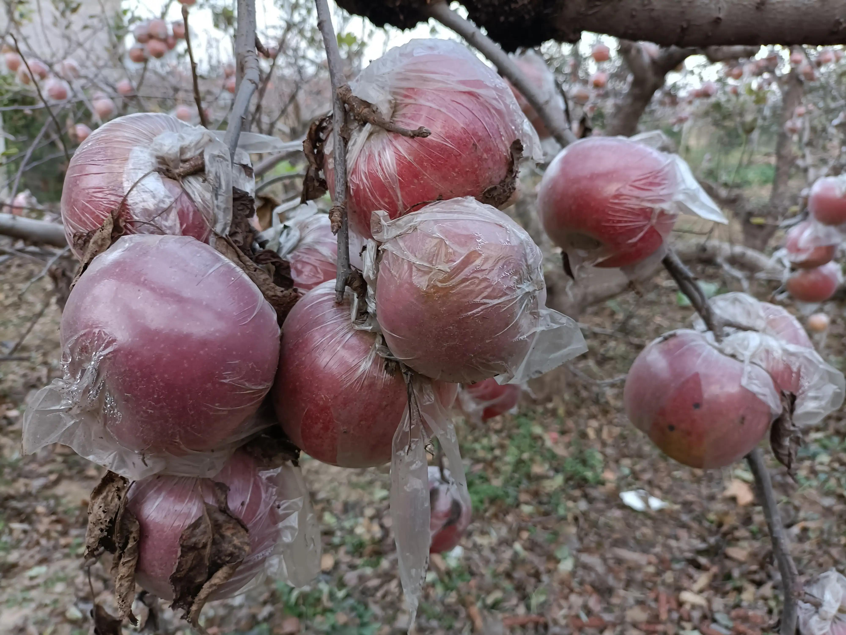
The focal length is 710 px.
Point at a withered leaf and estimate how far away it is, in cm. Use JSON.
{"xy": [209, 555], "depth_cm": 33.5}
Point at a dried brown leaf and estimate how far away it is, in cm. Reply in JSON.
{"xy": [105, 513], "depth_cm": 34.4}
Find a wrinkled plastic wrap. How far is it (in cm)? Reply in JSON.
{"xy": [158, 362], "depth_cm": 29.6}
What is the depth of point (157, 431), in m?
0.305
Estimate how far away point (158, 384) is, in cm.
29.7
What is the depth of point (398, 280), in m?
0.307
